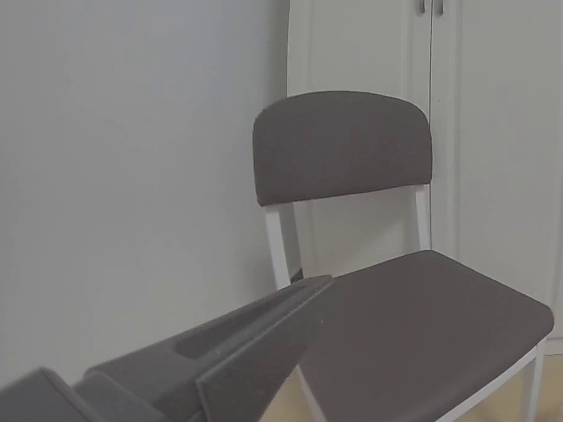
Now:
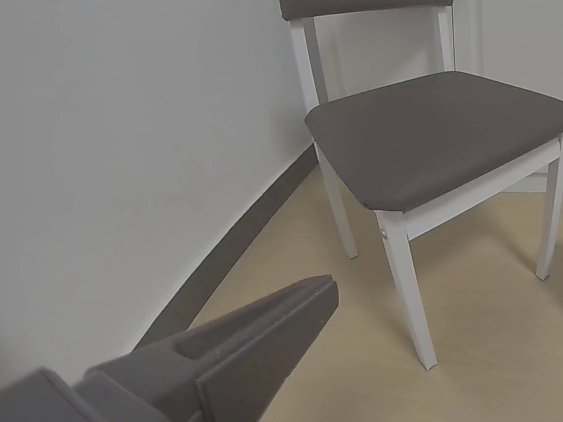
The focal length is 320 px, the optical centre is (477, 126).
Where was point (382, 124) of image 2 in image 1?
[357, 334]
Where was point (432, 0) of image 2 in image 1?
[410, 182]
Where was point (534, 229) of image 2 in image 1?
[512, 399]
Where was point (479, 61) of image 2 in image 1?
[456, 234]
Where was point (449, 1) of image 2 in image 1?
[427, 180]
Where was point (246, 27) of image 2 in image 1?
[222, 172]
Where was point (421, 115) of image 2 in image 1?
[396, 324]
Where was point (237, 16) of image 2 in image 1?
[215, 161]
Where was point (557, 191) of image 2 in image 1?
[535, 382]
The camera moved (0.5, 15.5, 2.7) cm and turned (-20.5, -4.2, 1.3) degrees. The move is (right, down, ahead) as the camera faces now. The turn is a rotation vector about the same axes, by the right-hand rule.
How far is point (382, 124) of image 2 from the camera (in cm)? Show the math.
Match in image 1: (357, 334)
Lens distortion: too large to triangulate
Depth ≈ 48.3 cm
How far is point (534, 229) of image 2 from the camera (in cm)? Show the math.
Match in image 1: (512, 399)
Lens distortion: too large to triangulate
Depth ≈ 87.7 cm
